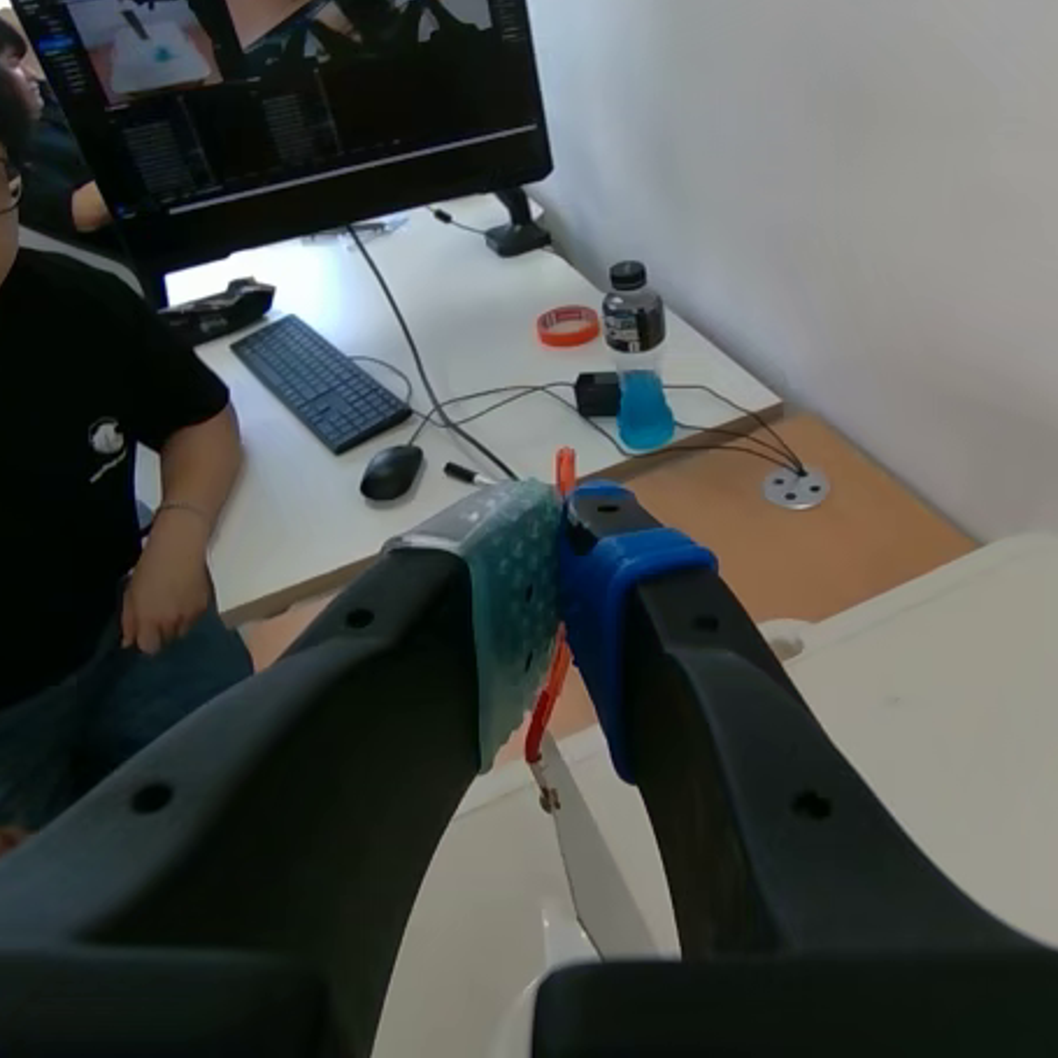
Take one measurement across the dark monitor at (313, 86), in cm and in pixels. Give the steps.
Real span ≈ 59.7 cm
Edge pixels: (71, 127), (530, 50)
Span in the image = √((530 − 71)² + (127 − 50)²) = 465 px
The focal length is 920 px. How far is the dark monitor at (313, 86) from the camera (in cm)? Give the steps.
Depth = focal length × real span ÷ span in the image = 920 × 59.7 ÷ 465 = 118.1 cm
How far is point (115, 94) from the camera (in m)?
1.12
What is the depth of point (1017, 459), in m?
0.84
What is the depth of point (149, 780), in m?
0.07
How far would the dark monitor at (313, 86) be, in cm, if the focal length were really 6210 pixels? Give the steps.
Depth = focal length × real span ÷ span in the image = 6210 × 59.7 ÷ 465 = 797.3 cm
